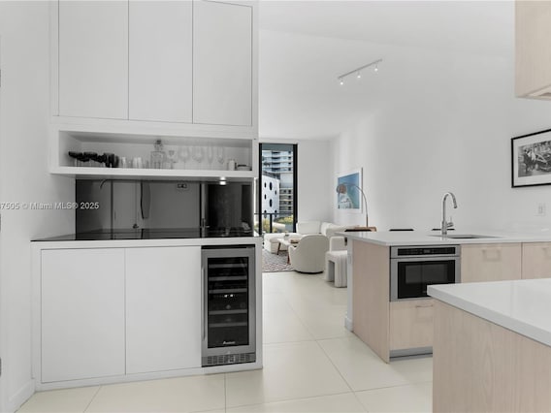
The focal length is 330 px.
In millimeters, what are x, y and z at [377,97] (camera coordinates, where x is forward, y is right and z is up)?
(5514, 1707, 1815)

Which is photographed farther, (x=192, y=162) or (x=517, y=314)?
(x=192, y=162)

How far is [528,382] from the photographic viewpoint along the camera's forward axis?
71 cm

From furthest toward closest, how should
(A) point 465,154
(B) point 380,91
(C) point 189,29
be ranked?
1. (B) point 380,91
2. (A) point 465,154
3. (C) point 189,29

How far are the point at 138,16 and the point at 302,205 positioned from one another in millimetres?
7139

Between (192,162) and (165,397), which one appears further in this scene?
(192,162)

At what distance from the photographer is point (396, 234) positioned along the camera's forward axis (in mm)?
3007

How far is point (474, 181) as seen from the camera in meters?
3.69

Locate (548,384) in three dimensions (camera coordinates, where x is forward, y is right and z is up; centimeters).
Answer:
(66, 56, -36)

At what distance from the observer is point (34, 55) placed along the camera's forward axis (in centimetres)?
215

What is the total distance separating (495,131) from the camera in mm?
3425

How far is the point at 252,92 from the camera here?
2.60 metres

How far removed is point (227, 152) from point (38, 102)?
1.37 m

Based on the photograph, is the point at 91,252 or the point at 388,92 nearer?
the point at 91,252

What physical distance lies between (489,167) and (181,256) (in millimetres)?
3240

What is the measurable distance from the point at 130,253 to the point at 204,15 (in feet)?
5.91

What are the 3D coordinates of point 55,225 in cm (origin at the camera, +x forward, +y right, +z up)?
(249, -160, -14)

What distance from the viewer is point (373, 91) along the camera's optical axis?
5245 mm

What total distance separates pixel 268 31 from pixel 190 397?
3.20 meters

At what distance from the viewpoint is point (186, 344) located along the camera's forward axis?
91.0 inches

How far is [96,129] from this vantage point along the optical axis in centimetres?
239

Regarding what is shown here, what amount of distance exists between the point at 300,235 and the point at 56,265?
20.6 ft

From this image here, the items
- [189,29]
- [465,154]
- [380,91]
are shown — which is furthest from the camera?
[380,91]
